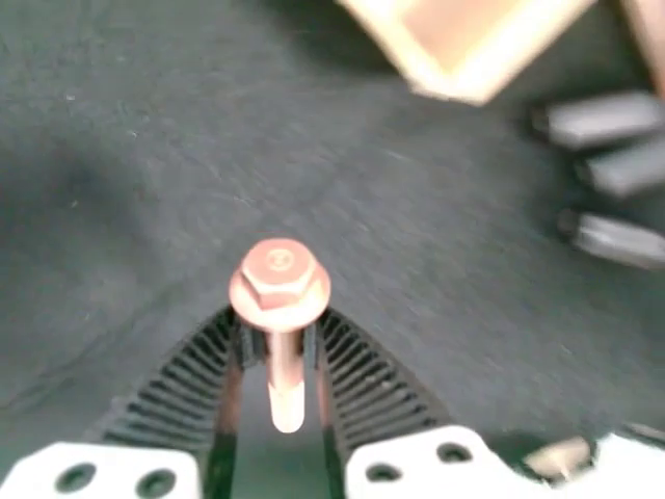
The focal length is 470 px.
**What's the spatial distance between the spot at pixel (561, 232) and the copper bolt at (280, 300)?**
0.140 m.

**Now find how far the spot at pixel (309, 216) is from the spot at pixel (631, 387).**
0.182 m.

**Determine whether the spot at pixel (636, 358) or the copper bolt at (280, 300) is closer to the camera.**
The copper bolt at (280, 300).

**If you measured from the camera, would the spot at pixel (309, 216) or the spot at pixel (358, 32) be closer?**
The spot at pixel (358, 32).

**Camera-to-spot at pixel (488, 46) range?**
0.137 m.

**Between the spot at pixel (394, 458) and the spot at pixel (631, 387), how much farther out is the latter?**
0.157 m.

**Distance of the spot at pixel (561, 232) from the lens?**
0.195 m.

